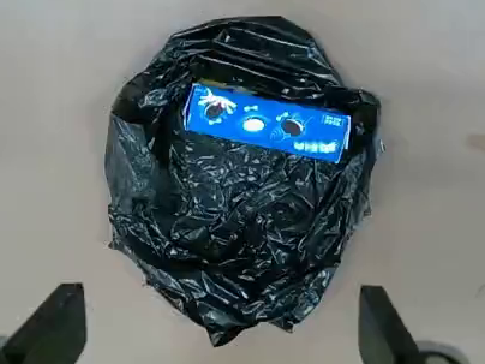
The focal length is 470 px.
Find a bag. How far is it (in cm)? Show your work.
Pixel: (234, 243)
Edge pixels: (144, 274), (338, 73)
Apparent size = sqrt((338 - 144)^2 + (274 - 73)^2) = 279 px
True size: about 33.2 cm
Distance = focal length * true size / apparent size = 470 * 33.2 / 279 = 55.9 cm
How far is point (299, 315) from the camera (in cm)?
54.8
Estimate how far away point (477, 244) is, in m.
0.61
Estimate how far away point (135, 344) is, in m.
0.65
